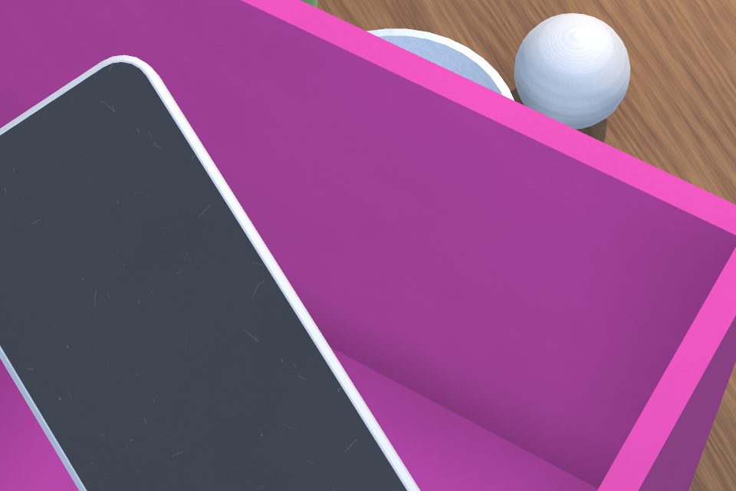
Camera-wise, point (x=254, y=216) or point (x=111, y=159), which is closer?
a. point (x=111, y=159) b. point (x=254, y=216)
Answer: a
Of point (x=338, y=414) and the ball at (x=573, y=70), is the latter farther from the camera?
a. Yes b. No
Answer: a
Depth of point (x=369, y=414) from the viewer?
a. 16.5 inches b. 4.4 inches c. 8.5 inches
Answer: a
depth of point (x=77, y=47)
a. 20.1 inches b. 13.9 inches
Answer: a
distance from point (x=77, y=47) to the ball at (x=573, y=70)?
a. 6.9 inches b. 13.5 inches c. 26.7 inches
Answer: a
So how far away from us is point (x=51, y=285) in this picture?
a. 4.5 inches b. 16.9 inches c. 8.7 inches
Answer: b
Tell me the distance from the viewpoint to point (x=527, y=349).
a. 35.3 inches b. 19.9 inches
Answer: b
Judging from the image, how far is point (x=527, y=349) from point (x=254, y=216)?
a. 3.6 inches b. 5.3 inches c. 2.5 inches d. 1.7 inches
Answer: a
